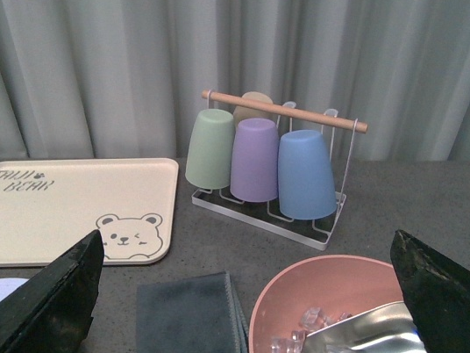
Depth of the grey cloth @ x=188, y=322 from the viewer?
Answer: 0.397 meters
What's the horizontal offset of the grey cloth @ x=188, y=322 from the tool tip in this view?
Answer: 0.034 meters to the left
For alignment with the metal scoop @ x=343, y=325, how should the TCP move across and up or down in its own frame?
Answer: 0.116 meters to the right, 0.227 meters down
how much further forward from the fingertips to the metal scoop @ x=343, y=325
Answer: 0.129 meters
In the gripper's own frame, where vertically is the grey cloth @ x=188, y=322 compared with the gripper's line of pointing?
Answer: 0.289 meters down
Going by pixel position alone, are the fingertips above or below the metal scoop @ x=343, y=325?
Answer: above
